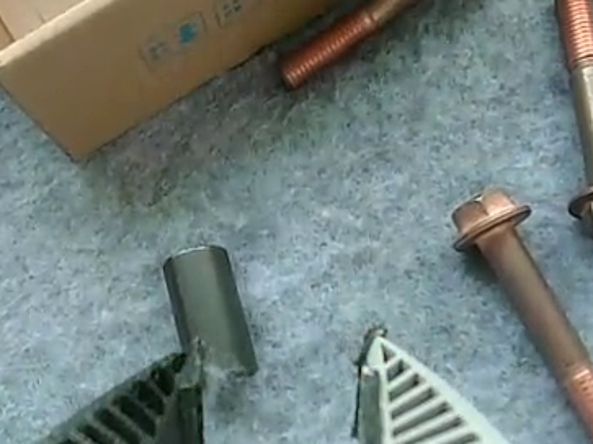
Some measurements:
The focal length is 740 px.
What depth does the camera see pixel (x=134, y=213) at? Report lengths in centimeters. 21.0 centimeters.
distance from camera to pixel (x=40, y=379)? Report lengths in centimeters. 19.8 centimeters.
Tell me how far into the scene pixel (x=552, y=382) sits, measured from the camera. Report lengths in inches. 7.1 inches.
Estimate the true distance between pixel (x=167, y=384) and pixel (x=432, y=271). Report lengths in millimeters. 95 millimeters.
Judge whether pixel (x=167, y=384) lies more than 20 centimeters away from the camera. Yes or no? No.
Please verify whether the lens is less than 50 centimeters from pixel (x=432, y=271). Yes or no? Yes.
